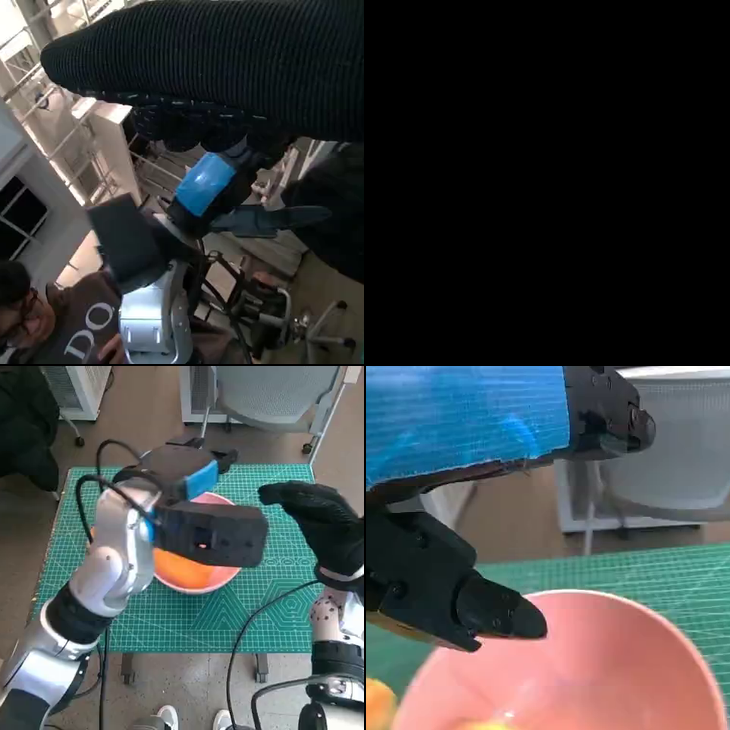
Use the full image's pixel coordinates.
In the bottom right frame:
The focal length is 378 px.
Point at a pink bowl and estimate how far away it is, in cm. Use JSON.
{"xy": [578, 670], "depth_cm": 31.8}
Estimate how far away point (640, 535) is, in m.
1.591
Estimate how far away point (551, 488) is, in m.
2.075
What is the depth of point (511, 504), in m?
1.966
